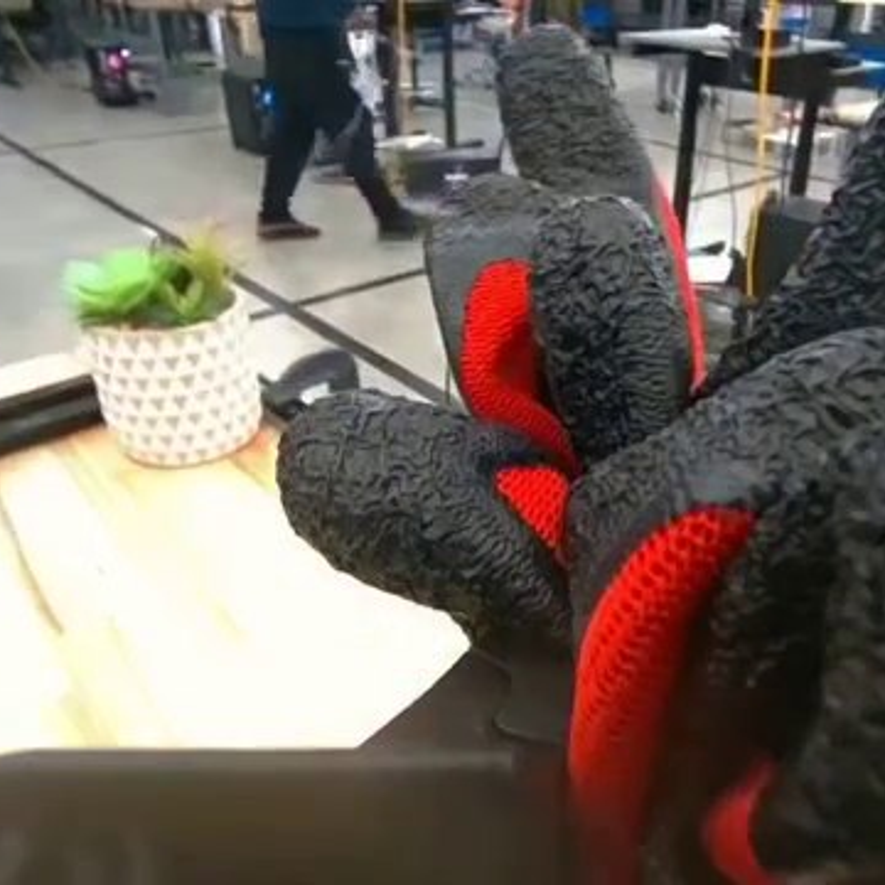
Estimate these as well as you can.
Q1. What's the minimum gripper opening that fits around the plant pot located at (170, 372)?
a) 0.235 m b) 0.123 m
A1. b

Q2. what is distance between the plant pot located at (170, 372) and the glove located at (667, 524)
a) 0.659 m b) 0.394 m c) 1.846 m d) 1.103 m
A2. a

